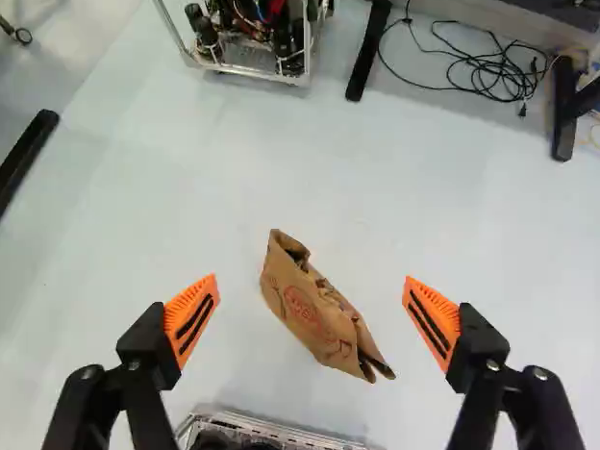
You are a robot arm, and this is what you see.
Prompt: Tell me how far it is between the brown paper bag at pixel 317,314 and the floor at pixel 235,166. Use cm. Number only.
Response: 61.9

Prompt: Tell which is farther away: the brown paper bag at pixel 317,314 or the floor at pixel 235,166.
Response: floor

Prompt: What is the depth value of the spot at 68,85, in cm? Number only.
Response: 99.5

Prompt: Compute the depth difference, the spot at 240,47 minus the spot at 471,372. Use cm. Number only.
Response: 79.5

